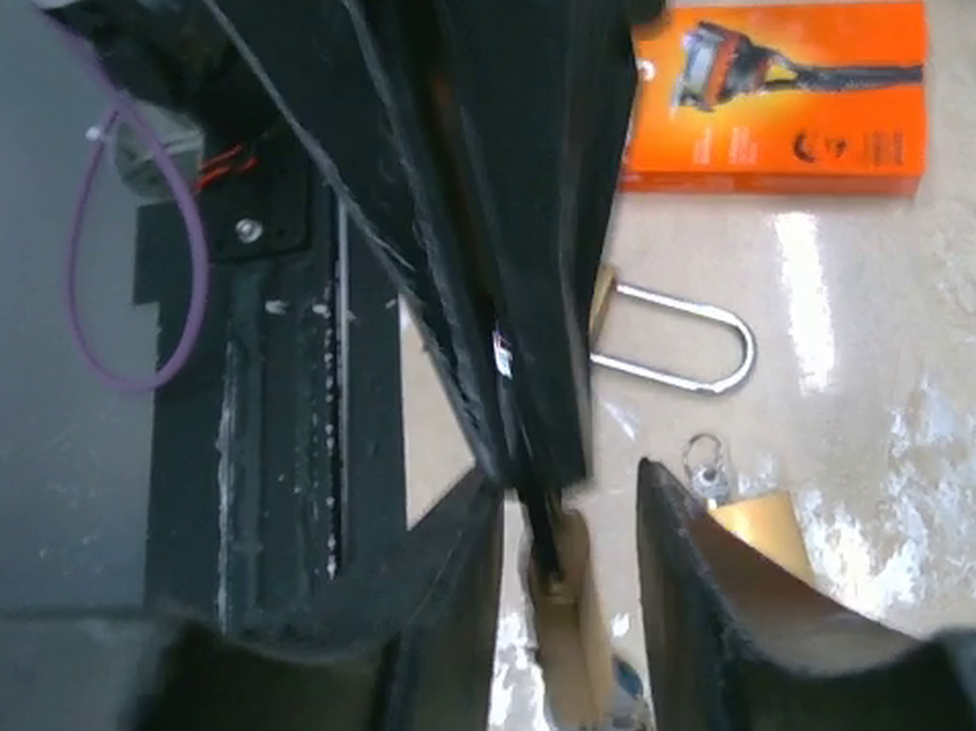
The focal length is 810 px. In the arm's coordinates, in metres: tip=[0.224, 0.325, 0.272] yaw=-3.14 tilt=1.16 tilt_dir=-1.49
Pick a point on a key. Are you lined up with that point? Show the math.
Key: at (552, 527)
Where the gripper would land, going straight down: (570, 476)
Gap right in the picture ≈ 0.001 m
Gap up in the picture ≈ -0.011 m
Picture right, in the arm's axes = (cos(yaw), sin(yaw)) = (cos(-3.14), sin(-3.14)) = (-1.000, -0.002)
Picture up, in the arm's axes = (-sin(yaw), cos(yaw)) = (0.002, -1.000)
Move = gap right × picture right + gap up × picture up = 0.001 × (-1.000, -0.002) + (-0.011) × (0.002, -1.000) = (-0.001, 0.011) m
New position = tip + move = (0.224, 0.325) + (-0.001, 0.011) = (0.223, 0.336) m
Length of the move = √((-0.001)² + 0.011²) = 0.011 m
Lined up (within 0.02 m)? 0.011 < 0.02, so yes
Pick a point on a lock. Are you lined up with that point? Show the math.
Lock: at (764, 531)
Where the gripper would land, going straight down: (570, 476)
Gap right in the picture ≈ 0.044 m
Gap up in the picture ≈ 0.011 m, ignoring height (the point only appears below the landing spot because of the viewpoint)
Picture right, in the arm's axes = (cos(yaw), sin(yaw)) = (cos(-3.14), sin(-3.14)) = (-1.000, -0.002)
Picture up, in the arm's axes = (-sin(yaw), cos(yaw)) = (0.002, -1.000)
Move = gap right × picture right + gap up × picture up = 0.044 × (-1.000, -0.002) + 0.011 × (0.002, -1.000) = (-0.044, -0.011) m
New position = tip + move = (0.224, 0.325) + (-0.044, -0.011) = (0.180, 0.314) m
Length of the move = √((-0.044)² + (-0.011)²) = 0.045 m
Lined up (within 0.02 m)? 0.045 ≥ 0.02, so no
